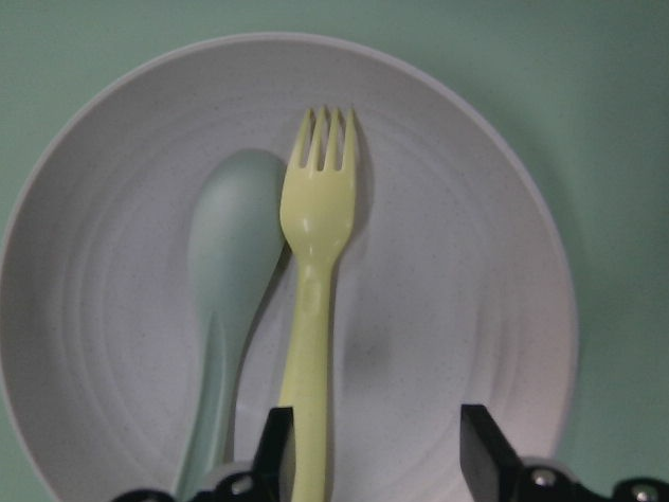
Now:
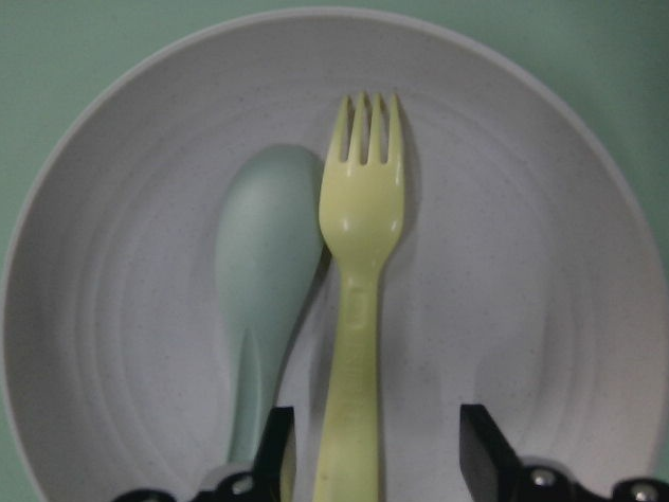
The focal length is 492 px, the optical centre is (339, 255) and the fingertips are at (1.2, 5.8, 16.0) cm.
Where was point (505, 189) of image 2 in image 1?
[445, 196]
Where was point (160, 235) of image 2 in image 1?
[141, 226]
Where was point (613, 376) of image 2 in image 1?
[531, 365]
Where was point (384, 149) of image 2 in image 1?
[339, 158]
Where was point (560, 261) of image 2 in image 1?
[491, 262]
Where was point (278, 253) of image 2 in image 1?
[243, 246]
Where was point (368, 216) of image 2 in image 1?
[325, 216]
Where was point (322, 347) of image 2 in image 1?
[280, 331]
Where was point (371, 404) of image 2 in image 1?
[322, 383]
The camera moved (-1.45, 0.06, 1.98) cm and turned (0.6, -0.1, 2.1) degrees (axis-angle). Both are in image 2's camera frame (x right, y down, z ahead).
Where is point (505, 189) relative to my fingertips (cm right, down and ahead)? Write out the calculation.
In image 1: (445, 196)
Lens distortion: small
With the camera's turn undone = (445, 196) rotated by (-0.6, 0.1, -2.1) degrees = (444, 197)
Shift in x = 444 - 505 = -61 px
Pixels from centre = 444 - 339 = 105 px
Depth = (focal length * move right - pixels from centre * move ahead) / shift = (492 * (-1.45) - 105 * 1.98) / (-61) = (-713.4 - 207.9) / (-61) = -921.3 / (-61) = 15.1 cm
Right of the camera = (x - centre x) * depth / focal length = (505 - 339) * 15.1 / 492 = 5.1 cm
Down from the camera = (y - centre y) * depth / focal length = (189 - 255) * 15.1 / 492 = -2.0 cm
Offset = (right, down, depth) - fingertips = (5.1, -2.0, 15.1) - (1.2, 5.8, 16.0) = (3.9, -7.8, -0.9) cm
Would closing now pinch that exact spot? no
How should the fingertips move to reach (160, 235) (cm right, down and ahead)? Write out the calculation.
In image 1: (141, 226)
Lens distortion: small
With the camera's turn undone = (141, 226) rotated by (-0.6, 0.1, -2.1) degrees = (141, 238)
Shift in x = 141 - 160 = -19 px
Pixels from centre = 141 - 339 = -198 px
Depth = (focal length * move right - pixels from centre * move ahead) / shift = (492 * (-1.45) - (-198) * 1.98) / (-19) = (-713.4 - (-392.04)) / (-19) = -321.36 / (-19) = 16.9 cm
Right of the camera = (x - centre x) * depth / focal length = (160 - 339) * 16.9 / 492 = -6.1 cm
Down from the camera = (y - centre y) * depth / focal length = (235 - 255) * 16.9 / 492 = -0.7 cm
Offset = (right, down, depth) - fingertips = (-6.1, -0.7, 16.9) - (1.2, 5.8, 16.0) = (-7.3, -6.5, 0.9) cm
Would closing now pinch that exact spot? no
